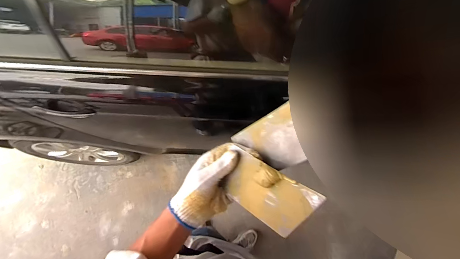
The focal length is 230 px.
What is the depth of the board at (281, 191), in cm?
29.2
